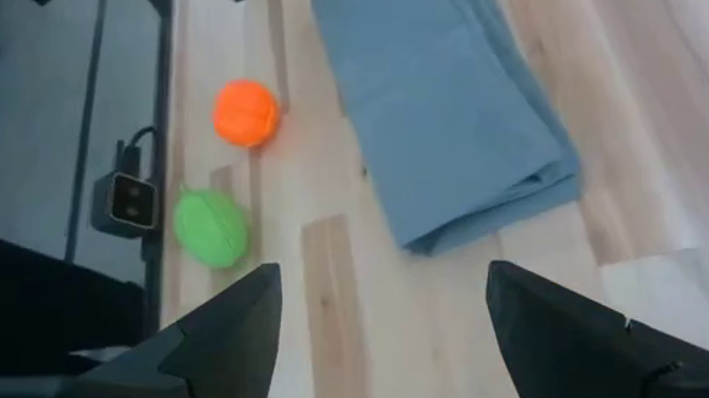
Prompt: Report the depth value at point (230, 52). Report lengths in m. Reply in plain English.
Response: Depth: 0.437 metres.

Prompt: Compare point (501, 57) with point (564, 388): which one is closer to the camera? Reply in plain English.
Response: Point (564, 388) is closest.

Prompt: Does point (17, 208) lie farther from the camera than point (341, 247)?
Response: Yes.

